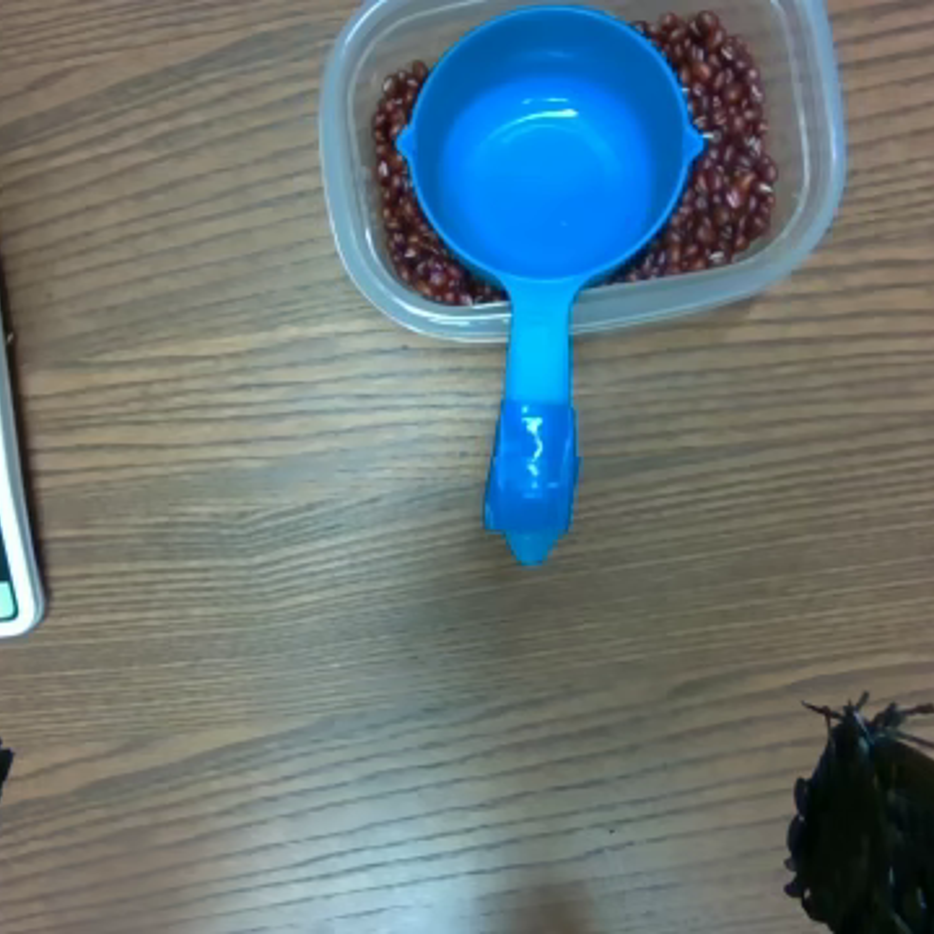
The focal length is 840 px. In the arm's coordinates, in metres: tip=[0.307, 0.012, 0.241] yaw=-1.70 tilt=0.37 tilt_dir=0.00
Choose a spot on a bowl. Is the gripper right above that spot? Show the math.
Bowl: at (808, 206)
Going straight down, the gripper lands at: (443, 513)
Error right in the picture ~ 0.114 m
Error up in the picture ~ 0.107 m
Picture right, in the arm's axes = (cos(yaw), sin(yaw)) = (cos(-1.70), sin(-1.70)) = (-0.129, -0.992)
Picture up, in the arm's axes = (-sin(yaw), cos(yaw)) = (0.992, -0.129)
Move = error right * picture right + error up * picture up = 0.114 * (-0.129, -0.992) + 0.107 * (0.992, -0.129) = (0.091, -0.127) m
Goal = tip + move = (0.307, 0.012) + (0.091, -0.127) = (0.398, -0.115) m
Distance to move = sqrt(0.091**2 + (-0.127)**2) = 0.156 m
Lined up (within 0.02 m)? 0.156 >= 0.02, so no
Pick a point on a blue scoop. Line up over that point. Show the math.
Blue scoop: at (553, 143)
Going straight down, the gripper lands at: (443, 513)
Error right in the picture ~ 0.039 m
Error up in the picture ~ 0.137 m
Picture right, in the arm's axes = (cos(yaw), sin(yaw)) = (cos(-1.70), sin(-1.70)) = (-0.129, -0.992)
Picture up, in the arm's axes = (-sin(yaw), cos(yaw)) = (0.992, -0.129)
Move = error right * picture right + error up * picture up = 0.039 * (-0.129, -0.992) + 0.137 * (0.992, -0.129) = (0.131, -0.056) m
Goal = tip + move = (0.307, 0.012) + (0.131, -0.056) = (0.438, -0.044) m
Distance to move = sqrt(0.131**2 + (-0.056)**2) = 0.142 m
Lined up before the move (within 0.02 m)? 0.142 >= 0.02, so no
